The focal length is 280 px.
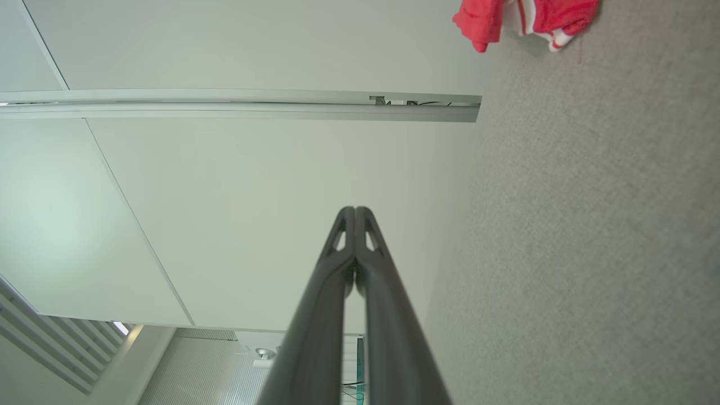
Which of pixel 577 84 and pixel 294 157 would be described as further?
pixel 294 157

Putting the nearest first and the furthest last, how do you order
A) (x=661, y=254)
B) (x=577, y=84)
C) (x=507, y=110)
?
(x=661, y=254)
(x=577, y=84)
(x=507, y=110)

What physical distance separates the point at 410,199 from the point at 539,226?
60.3cm

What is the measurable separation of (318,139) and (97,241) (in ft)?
3.077

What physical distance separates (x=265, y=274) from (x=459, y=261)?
2.779 feet

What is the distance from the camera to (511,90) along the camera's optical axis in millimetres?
277

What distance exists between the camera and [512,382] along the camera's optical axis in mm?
246

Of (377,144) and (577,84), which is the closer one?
(577,84)

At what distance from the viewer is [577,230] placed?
0.179m

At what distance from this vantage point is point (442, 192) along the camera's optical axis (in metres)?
0.799

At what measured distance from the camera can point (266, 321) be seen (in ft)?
4.100

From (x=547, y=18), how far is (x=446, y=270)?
387mm

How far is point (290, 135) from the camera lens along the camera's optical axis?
0.722 m

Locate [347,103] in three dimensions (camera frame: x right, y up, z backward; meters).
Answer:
(-0.026, 0.228, -0.675)

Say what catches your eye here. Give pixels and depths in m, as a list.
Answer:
- garment [523, 19]: 0.204 m

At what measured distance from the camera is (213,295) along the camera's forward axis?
114.5 cm

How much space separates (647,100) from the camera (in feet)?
0.441

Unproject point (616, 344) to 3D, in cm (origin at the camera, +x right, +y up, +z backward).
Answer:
(14.6, -8.4, -14.8)
